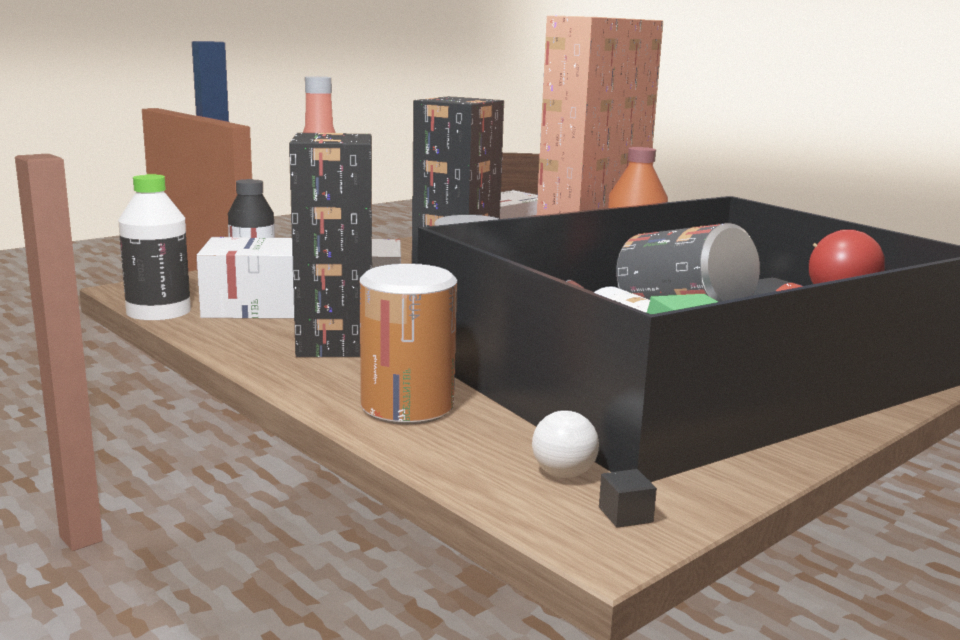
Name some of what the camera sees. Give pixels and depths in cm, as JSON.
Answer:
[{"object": "box", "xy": [329, 239], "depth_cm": 82.0}]

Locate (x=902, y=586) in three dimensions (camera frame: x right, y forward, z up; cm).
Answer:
(94.9, 210.5, -59.9)

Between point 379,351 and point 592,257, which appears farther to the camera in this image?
point 592,257

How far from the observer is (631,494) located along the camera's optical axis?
22.59 inches

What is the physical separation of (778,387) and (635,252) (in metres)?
0.209

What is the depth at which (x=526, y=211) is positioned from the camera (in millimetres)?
1198

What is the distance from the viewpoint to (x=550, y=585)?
53.9 centimetres

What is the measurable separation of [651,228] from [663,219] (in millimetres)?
18

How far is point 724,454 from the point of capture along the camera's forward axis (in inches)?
26.57

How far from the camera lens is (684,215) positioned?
100.6cm

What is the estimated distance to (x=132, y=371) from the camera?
10.554ft

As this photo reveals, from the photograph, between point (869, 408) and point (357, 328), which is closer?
point (869, 408)

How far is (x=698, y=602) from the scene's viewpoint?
2.022 meters

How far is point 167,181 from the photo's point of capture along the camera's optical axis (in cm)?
389.0

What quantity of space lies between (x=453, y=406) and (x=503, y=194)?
550mm

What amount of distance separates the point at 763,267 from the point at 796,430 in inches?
13.23

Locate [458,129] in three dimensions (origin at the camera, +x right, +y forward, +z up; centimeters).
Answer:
(-2.2, 95.9, 19.5)

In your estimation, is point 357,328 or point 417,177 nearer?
point 357,328
